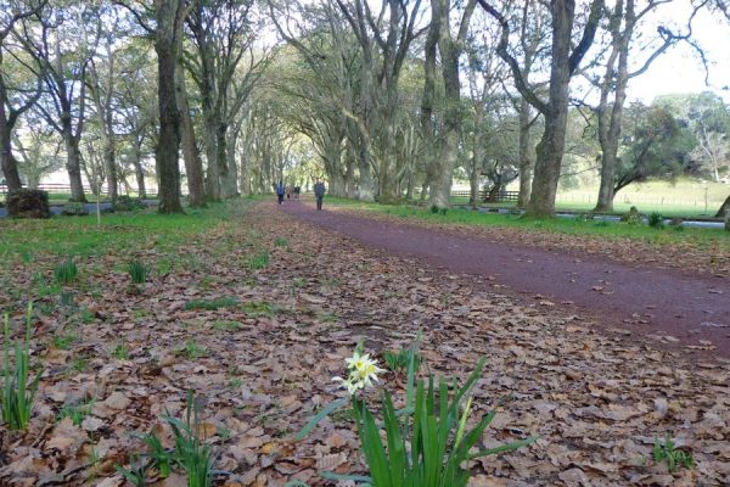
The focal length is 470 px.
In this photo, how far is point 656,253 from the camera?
32.3 ft

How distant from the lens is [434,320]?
4.95 metres

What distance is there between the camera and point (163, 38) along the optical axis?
15188 mm

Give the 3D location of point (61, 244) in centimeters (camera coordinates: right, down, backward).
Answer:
(-618, 1, -952)

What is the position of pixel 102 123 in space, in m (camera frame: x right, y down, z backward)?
(-16.83, -7.69, -30.02)

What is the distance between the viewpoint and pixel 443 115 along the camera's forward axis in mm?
20453

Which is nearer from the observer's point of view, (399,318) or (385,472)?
(385,472)

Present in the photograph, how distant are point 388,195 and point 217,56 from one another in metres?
13.3

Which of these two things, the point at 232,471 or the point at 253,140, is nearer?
the point at 232,471

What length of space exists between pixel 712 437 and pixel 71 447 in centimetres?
349

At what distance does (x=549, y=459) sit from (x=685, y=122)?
4240 centimetres

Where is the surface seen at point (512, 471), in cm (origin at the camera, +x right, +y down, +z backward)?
(74, 115, -236)

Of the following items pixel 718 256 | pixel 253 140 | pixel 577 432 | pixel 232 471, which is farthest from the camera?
pixel 253 140

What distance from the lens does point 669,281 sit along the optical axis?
6.98 metres

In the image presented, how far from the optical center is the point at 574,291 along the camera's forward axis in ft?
21.3

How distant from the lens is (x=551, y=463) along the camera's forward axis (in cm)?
244

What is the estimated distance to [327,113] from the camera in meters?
39.0

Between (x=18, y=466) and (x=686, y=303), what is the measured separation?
21.8 ft

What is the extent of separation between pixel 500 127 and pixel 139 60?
2933 cm

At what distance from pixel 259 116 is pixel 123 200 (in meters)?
28.1

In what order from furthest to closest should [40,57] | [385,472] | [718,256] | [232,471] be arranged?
[40,57]
[718,256]
[232,471]
[385,472]

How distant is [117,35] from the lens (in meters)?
23.7
